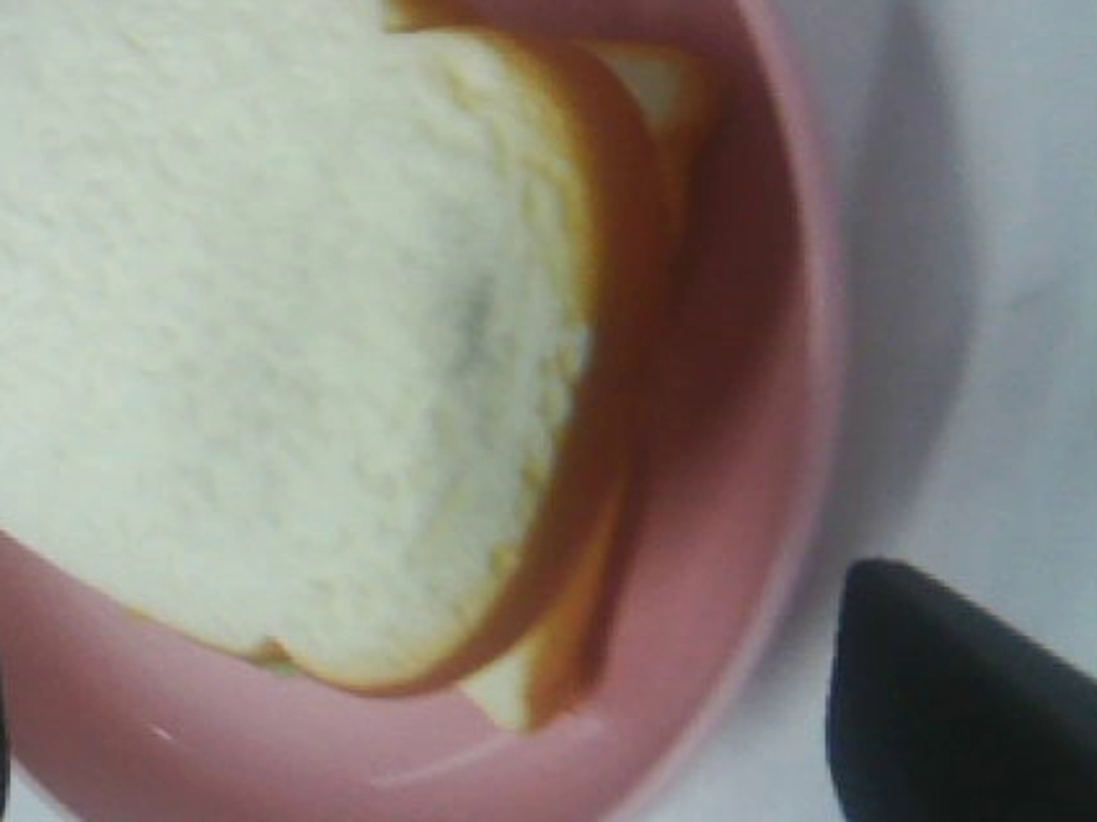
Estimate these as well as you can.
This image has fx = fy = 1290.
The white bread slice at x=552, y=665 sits twenty centimetres from the camera.
